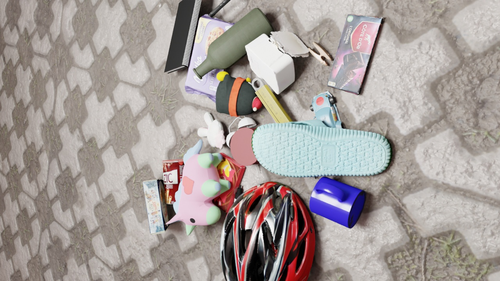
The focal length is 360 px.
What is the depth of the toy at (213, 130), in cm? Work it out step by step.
Endpoints: (198, 128), (222, 148)
Actual span ≈ 8.0 cm
Span in the image = √((222 - 198)² + (148 - 128)²) = 31 px
Distance from the camera = focal length × actual span / span in the image = 360 × 8.0 / 31 = 92.9 cm
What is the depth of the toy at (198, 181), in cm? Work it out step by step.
Endpoints: (210, 152), (189, 234)
Actual span ≈ 21.7 cm
Span in the image = √((210 - 189)² + (234 - 152)²) = 85 px
Distance from the camera = focal length × actual span / span in the image = 360 × 21.7 / 85 = 91.9 cm
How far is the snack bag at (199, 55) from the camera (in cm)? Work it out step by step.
Endpoints: (217, 18), (198, 94)
Actual span ≈ 20.1 cm
Span in the image = √((217 - 198)² + (94 - 18)²) = 78 px
Distance from the camera = focal length × actual span / span in the image = 360 × 20.1 / 78 = 92.8 cm
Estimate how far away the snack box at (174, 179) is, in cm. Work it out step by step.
Endpoints: (171, 160), (173, 204)
Actual span ≈ 12.5 cm
Span in the image = √((173 - 171)² + (204 - 160)²) = 44 px
Distance from the camera = focal length × actual span / span in the image = 360 × 12.5 / 44 = 102.3 cm
